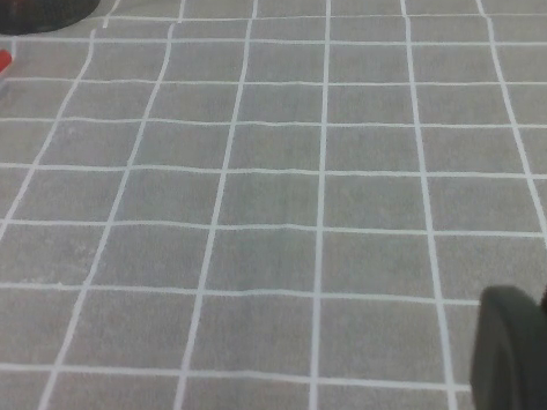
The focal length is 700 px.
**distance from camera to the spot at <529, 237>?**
In this image, the depth of the spot at <529, 237> is roughly 30.1 centimetres.

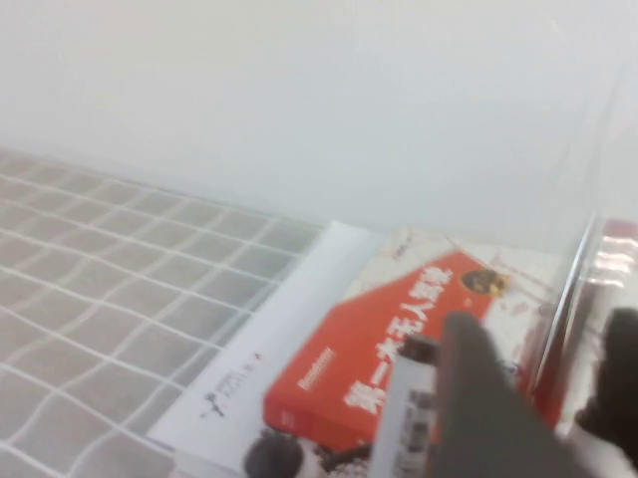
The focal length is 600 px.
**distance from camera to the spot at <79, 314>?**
In this image, the depth of the spot at <79, 314> is roughly 43.0 centimetres.

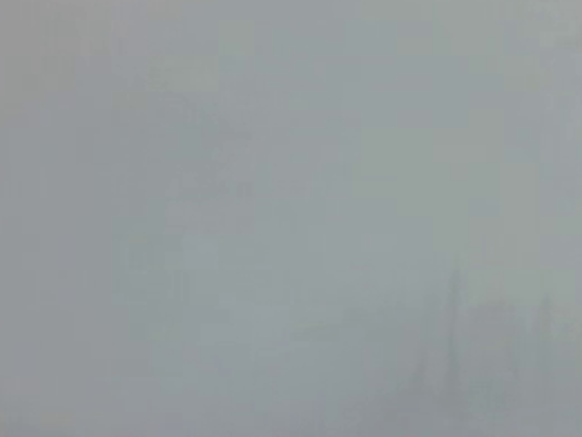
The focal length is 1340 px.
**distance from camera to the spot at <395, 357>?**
In this image, the depth of the spot at <395, 357> is roughly 80.5 centimetres.

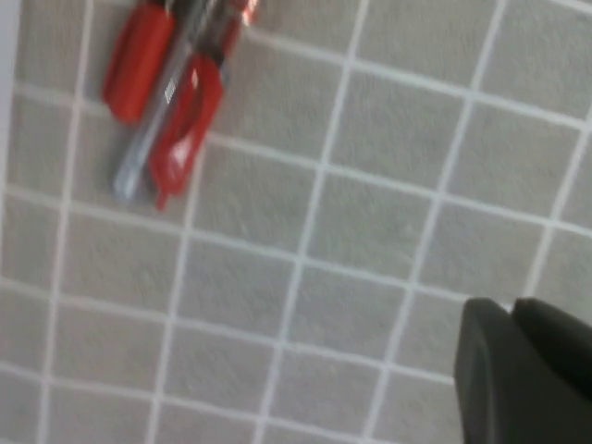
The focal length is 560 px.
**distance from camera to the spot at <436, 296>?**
In this image, the depth of the spot at <436, 296> is roughly 24.3 centimetres.

